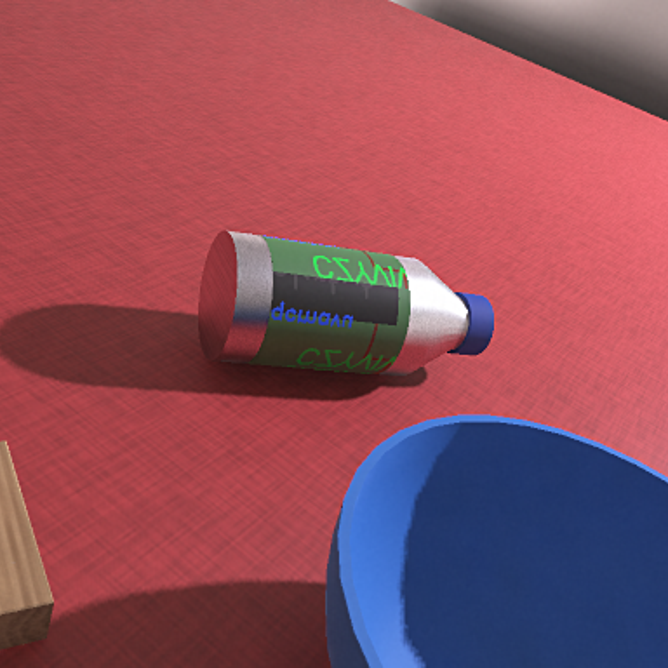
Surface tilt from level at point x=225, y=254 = 90°
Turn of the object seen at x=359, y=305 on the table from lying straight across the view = 18°
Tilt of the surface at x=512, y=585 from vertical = 50°
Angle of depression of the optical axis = 30°
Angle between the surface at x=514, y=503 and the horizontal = 62°
